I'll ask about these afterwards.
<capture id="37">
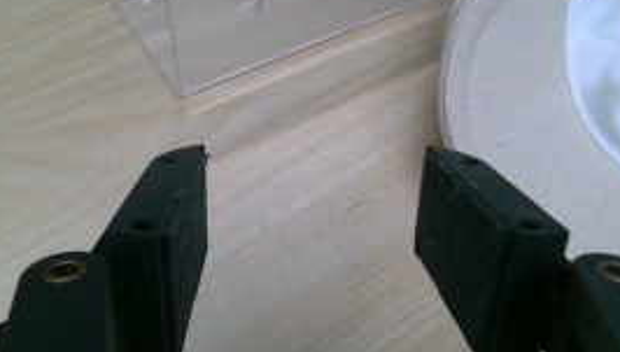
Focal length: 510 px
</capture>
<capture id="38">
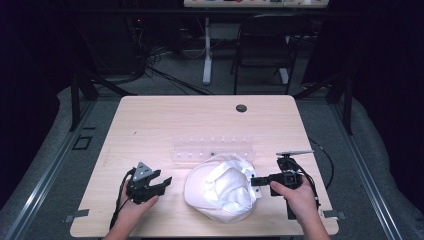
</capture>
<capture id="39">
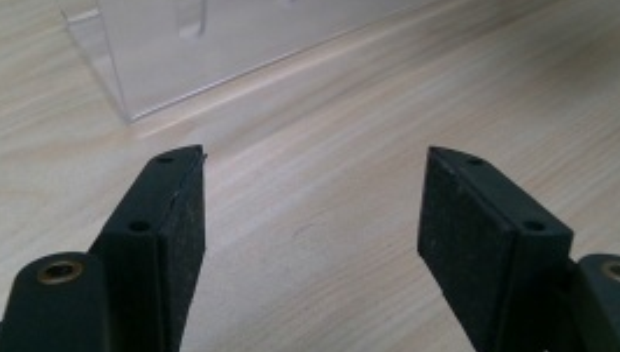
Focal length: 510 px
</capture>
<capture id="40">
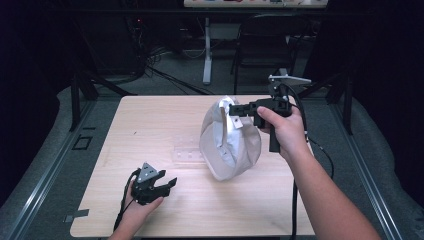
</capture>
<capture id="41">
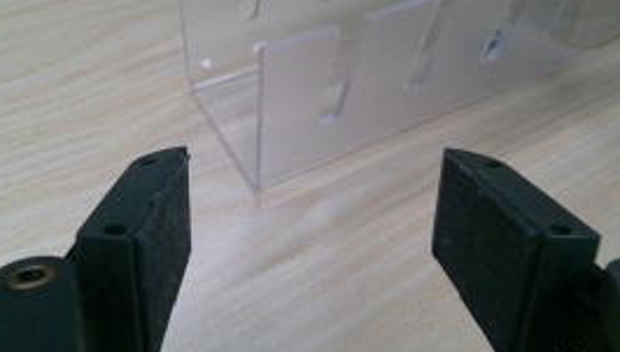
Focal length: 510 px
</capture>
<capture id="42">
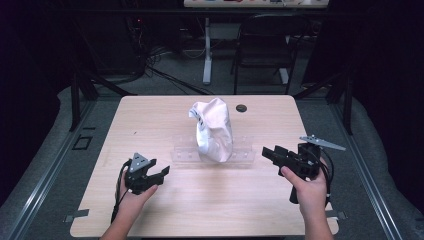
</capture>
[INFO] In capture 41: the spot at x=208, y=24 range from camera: 205 mm.
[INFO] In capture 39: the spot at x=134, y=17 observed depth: 150 mm.
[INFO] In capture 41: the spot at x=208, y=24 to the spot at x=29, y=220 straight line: 102 mm.
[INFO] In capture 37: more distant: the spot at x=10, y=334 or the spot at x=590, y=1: The spot at x=590, y=1.
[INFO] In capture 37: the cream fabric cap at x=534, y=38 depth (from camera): 188 mm.
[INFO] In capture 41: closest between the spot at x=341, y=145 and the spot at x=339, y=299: The spot at x=339, y=299.
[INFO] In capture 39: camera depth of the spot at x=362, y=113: 201 mm.
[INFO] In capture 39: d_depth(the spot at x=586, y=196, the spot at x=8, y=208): 31 mm.
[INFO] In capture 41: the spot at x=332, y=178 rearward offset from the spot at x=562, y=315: 121 mm.
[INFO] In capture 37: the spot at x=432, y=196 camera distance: 111 mm.
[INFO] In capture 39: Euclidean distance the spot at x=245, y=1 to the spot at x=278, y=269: 91 mm.
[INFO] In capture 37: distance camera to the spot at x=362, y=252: 161 mm.
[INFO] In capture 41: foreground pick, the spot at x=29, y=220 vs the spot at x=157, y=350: The spot at x=157, y=350.
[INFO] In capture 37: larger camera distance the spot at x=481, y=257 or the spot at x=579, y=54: The spot at x=579, y=54.
